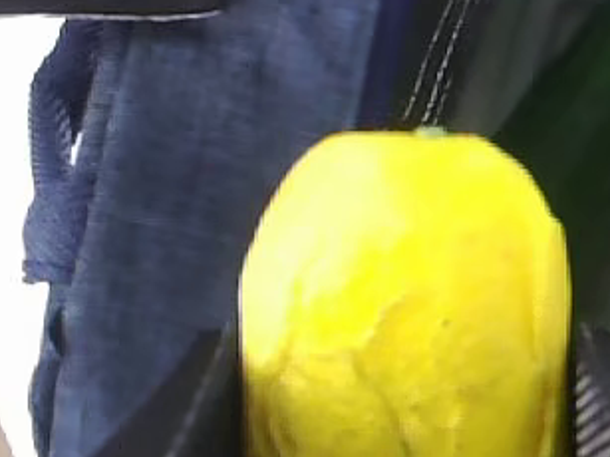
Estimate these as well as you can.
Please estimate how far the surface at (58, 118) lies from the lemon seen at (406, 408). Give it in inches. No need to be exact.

5

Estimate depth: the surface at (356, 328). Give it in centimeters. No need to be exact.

10

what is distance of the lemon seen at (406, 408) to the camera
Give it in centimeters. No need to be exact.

10

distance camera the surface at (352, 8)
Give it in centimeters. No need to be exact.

18

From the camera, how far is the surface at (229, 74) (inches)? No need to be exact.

7

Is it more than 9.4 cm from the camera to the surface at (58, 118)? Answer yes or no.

Yes

